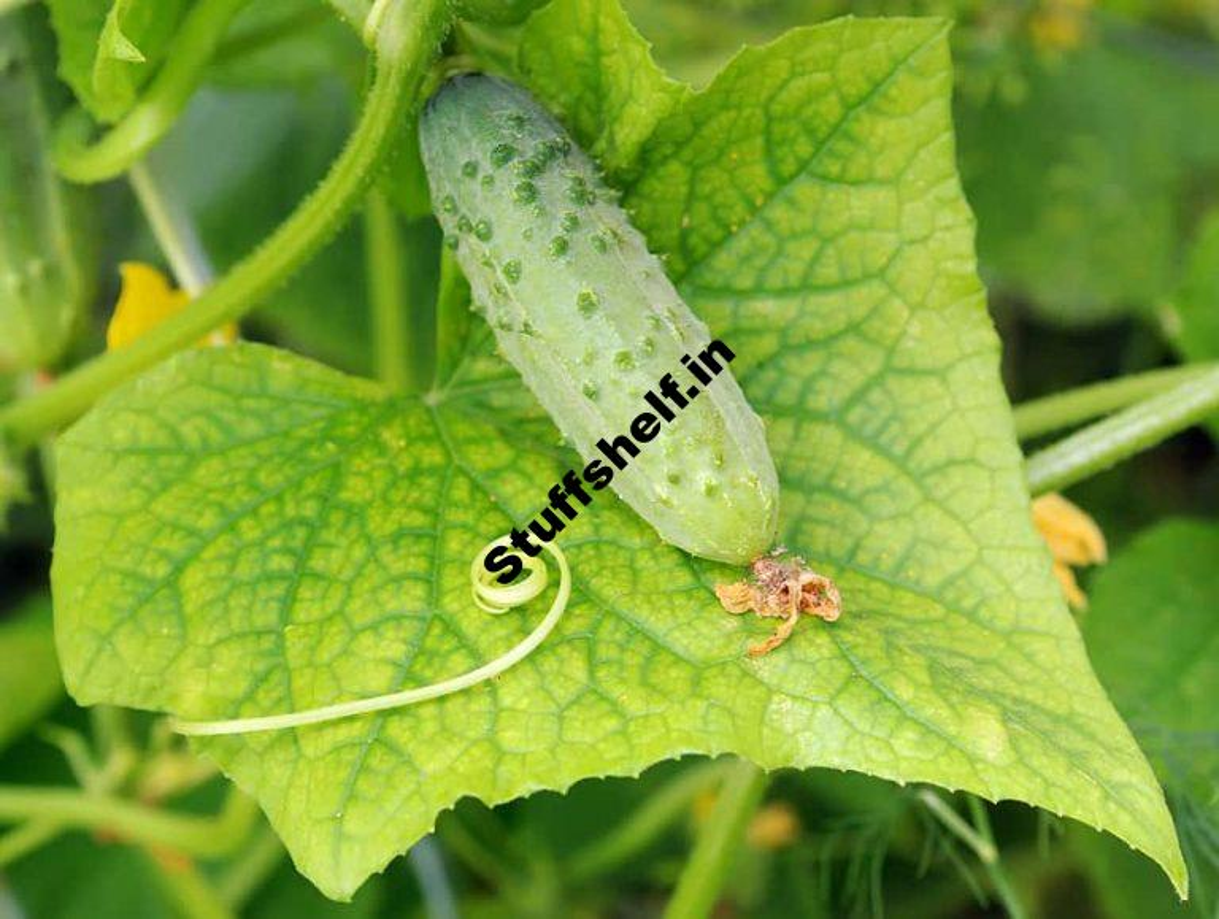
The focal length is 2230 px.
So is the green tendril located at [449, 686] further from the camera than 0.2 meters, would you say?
yep
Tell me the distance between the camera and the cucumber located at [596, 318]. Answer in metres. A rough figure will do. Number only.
0.35
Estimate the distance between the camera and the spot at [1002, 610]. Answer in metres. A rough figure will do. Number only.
0.36
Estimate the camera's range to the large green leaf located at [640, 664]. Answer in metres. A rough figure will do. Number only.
0.35
